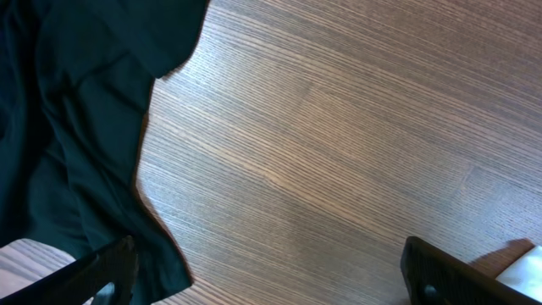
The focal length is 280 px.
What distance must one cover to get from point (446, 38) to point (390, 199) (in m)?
0.146

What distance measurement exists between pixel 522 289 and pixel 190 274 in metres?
0.324

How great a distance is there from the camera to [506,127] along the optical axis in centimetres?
23.7

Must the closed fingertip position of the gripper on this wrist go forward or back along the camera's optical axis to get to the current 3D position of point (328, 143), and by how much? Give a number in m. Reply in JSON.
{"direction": "forward", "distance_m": 0.153}

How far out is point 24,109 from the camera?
0.228 meters

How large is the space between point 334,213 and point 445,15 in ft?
0.632

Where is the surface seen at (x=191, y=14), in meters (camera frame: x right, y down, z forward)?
(-0.068, -0.118, 0.233)

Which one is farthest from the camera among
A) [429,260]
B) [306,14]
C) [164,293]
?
[164,293]

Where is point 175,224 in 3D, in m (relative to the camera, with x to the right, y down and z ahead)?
(-0.095, 0.071, 0.272)

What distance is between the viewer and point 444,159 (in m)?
0.245

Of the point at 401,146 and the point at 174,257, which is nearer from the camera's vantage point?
the point at 401,146

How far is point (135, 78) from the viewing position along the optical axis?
0.244 meters

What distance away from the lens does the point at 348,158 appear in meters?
0.250

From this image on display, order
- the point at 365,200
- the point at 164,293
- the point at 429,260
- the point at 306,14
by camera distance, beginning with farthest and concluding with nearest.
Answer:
the point at 164,293
the point at 365,200
the point at 306,14
the point at 429,260

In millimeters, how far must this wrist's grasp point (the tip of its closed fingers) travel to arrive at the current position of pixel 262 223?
174

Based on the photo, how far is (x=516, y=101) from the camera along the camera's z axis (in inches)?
9.17

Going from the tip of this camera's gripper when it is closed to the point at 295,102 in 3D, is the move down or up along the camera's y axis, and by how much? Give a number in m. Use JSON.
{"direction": "up", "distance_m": 0.078}

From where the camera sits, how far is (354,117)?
0.798ft

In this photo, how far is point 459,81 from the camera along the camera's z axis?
233mm

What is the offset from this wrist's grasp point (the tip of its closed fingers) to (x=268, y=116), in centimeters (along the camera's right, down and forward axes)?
(-0.2, -6.6, 15.2)

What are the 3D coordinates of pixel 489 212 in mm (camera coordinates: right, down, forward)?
(201, 55, 250)

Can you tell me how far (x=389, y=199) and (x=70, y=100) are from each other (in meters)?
0.300

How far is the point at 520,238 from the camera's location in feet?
0.830

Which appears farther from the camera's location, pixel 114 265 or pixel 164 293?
pixel 164 293

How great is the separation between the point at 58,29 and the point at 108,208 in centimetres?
16.3

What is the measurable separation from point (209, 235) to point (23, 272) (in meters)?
0.212

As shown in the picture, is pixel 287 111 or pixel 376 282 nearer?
pixel 287 111
